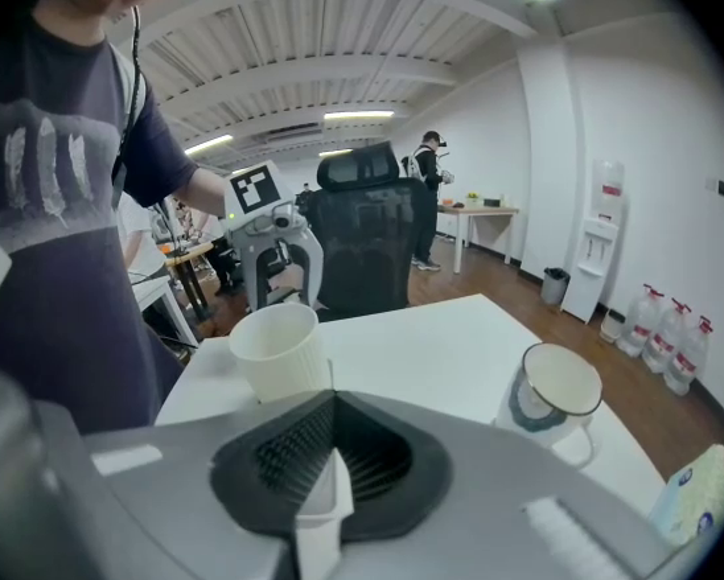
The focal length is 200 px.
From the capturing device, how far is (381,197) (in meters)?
0.646

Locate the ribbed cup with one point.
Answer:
(278, 349)

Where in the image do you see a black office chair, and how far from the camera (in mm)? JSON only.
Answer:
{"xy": [362, 227], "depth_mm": 688}

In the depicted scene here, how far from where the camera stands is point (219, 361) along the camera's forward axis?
0.270m

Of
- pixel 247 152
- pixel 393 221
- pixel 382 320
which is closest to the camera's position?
pixel 382 320

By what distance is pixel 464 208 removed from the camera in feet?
6.831

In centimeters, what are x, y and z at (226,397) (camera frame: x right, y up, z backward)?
(-17.9, -14.4, -21.0)

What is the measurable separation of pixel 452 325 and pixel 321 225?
1.875 ft

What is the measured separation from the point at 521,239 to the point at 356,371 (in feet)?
9.096

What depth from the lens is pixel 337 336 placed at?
1.047ft

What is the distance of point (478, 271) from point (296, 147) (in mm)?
4792

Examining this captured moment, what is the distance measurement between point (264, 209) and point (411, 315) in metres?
0.286

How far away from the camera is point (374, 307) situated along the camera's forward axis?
778 mm

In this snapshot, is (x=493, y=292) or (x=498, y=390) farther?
(x=493, y=292)

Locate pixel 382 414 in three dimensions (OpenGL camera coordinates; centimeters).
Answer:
(1.0, -5.6, -8.1)

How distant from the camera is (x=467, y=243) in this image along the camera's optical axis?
3084 millimetres

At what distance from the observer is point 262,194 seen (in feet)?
0.699

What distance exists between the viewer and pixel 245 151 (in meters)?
3.711

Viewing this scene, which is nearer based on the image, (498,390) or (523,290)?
(498,390)
